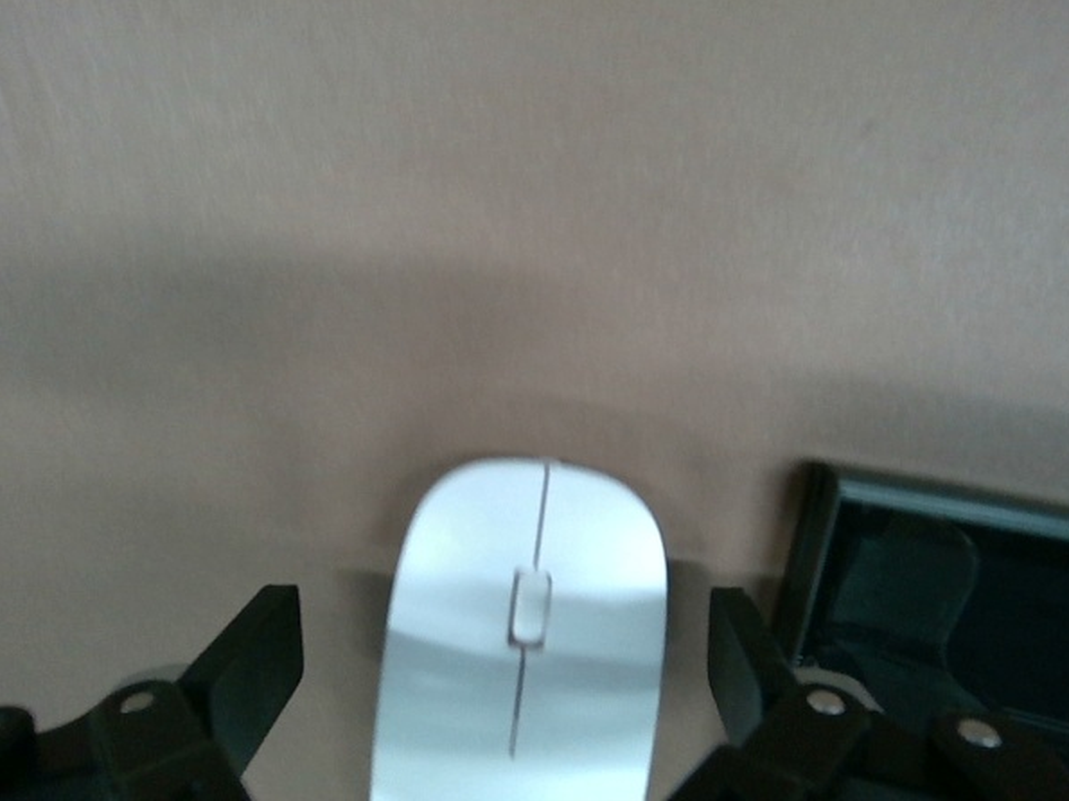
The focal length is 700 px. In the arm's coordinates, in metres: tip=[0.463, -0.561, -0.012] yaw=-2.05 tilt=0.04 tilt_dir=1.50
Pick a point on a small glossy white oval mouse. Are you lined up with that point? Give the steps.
Small glossy white oval mouse: at (521, 640)
Where the gripper would land: (506, 640)
Gap right in the image ≈ 0.006 m
Gap up in the image ≈ 0.016 m
Image right, in the arm's axes = (cos(yaw), sin(yaw)) = (cos(-2.05), sin(-2.05)) = (-0.461, -0.887)
Image up, in the arm's axes = (-sin(yaw), cos(yaw)) = (0.887, -0.461)
Move = gap right × image right + gap up × image up = 0.006 × (-0.461, -0.887) + 0.016 × (0.887, -0.461) = (0.011, -0.013) m
New position = tip + move = (0.463, -0.561) + (0.011, -0.013) = (0.474, -0.574) m
Distance to move = √(0.011² + (-0.013)²) = 0.017 m
Lined up (within 0.02 m)? 0.017 < 0.02, so yes
